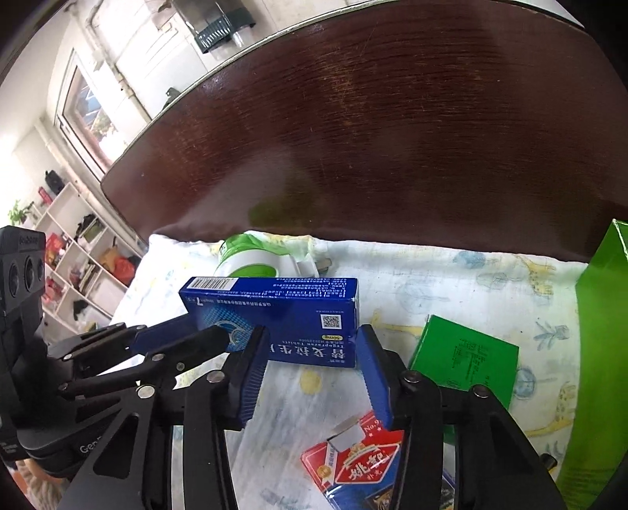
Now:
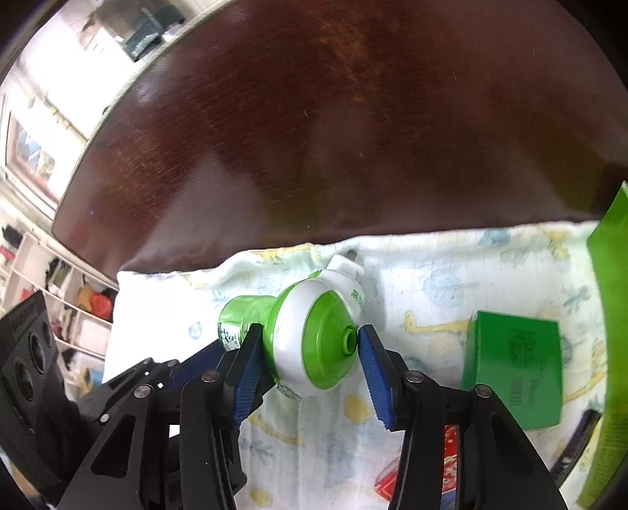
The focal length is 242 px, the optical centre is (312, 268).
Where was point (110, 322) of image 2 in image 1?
[127, 286]
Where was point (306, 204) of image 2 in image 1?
[309, 201]
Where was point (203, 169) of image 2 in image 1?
[238, 159]
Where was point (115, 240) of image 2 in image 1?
[156, 204]
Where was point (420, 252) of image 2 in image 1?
[399, 260]
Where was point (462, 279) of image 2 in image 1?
[433, 292]
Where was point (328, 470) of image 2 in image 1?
[270, 433]
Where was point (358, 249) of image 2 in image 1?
[346, 249]
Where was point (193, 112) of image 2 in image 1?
[236, 116]
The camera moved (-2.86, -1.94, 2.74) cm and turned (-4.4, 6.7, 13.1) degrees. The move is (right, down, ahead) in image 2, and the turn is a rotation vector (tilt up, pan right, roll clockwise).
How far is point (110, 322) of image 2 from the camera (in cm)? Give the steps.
In image 1: (127, 286)
Lens distortion: too large to triangulate
Depth by eye ≈ 152.4 cm
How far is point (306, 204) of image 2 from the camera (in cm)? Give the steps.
In image 1: (309, 201)
Lens distortion: small
With the camera's turn undone = (309, 201) rotated by (4.4, -6.7, -13.1) degrees = (262, 186)
Disparity in x = 262 − 306 = -44 px
Pixels from centre = 262 − 312 = -50 px
Depth = (focal length × move right − pixels from centre × move ahead) / disparity = (242 × (-2.86) − (-50) × 2.74) / (-44) = (-692.12 − (-137)) / (-44) = -555.12 / (-44) = 12.6 cm
